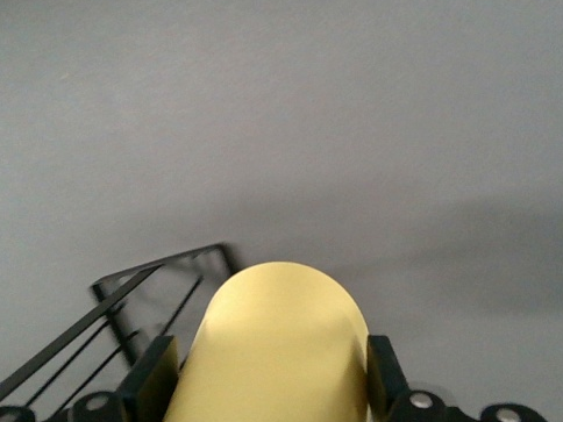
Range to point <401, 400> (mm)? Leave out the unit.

112

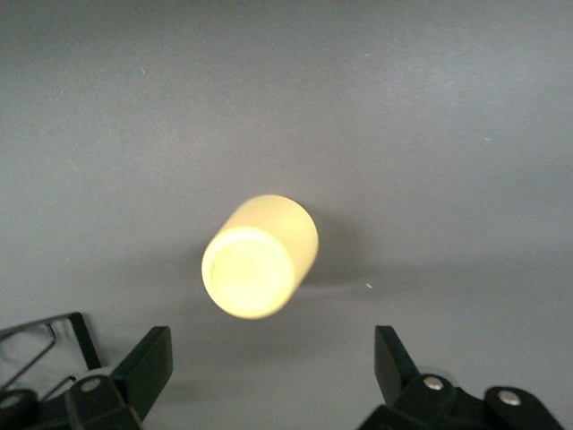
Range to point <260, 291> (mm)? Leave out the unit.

204

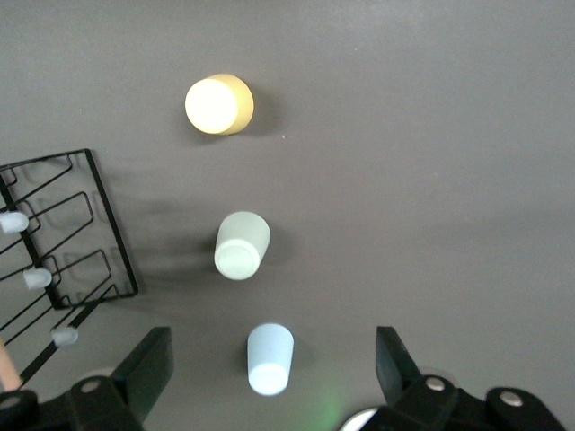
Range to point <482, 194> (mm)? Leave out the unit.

504

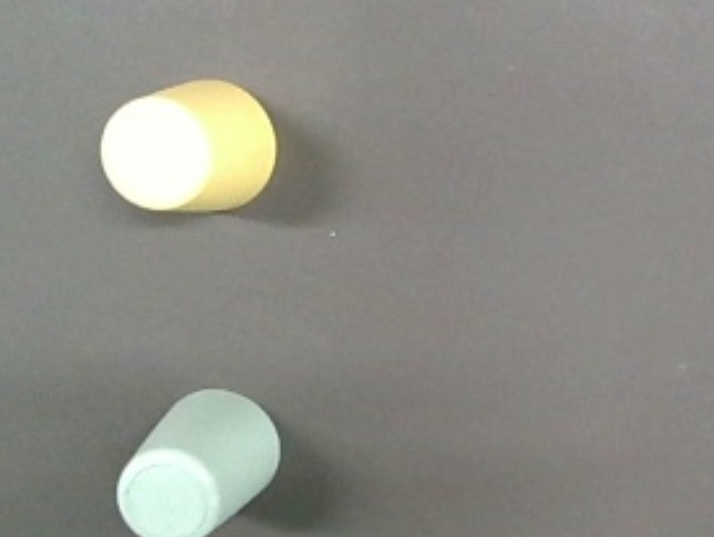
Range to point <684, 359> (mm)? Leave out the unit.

580

